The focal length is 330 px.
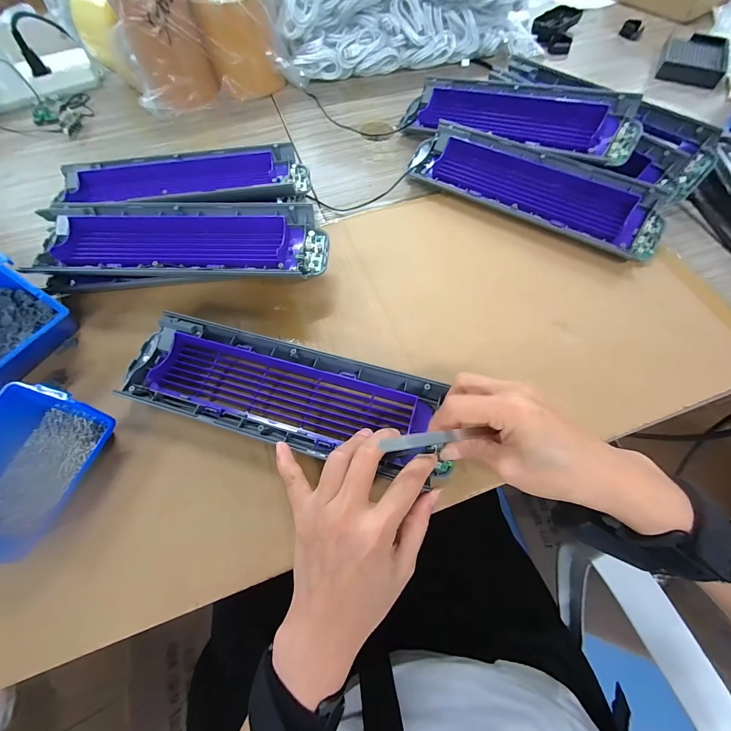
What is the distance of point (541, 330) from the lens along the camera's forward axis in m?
0.312

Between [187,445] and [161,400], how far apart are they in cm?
4.4

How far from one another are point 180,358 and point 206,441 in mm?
83

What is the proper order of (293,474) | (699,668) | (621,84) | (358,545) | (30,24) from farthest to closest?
(621,84)
(30,24)
(699,668)
(293,474)
(358,545)

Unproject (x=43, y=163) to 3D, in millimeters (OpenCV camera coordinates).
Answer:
(-468, -294, 480)

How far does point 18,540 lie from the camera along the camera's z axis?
0.234 meters

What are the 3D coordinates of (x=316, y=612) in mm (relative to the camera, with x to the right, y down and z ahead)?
(-29, 149, 199)

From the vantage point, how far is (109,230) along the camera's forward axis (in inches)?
13.14

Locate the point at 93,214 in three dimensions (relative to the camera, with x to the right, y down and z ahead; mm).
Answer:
(-278, -154, 337)

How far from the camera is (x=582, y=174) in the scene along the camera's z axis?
37.1 centimetres

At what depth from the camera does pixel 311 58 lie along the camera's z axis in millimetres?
531

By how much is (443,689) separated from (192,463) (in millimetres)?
302

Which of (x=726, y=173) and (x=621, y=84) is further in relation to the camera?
(x=621, y=84)

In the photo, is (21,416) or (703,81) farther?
(703,81)

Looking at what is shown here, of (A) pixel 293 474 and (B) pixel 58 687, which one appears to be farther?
(B) pixel 58 687

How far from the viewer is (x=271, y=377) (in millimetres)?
299

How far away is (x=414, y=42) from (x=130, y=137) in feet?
1.628

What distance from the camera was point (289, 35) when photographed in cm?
50.7

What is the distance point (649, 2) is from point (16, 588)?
1.354m

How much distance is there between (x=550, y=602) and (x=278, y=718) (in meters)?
0.426

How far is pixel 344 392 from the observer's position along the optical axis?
291mm

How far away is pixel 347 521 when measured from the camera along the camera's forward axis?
19.9 centimetres

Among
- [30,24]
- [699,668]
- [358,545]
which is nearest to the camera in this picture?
[358,545]
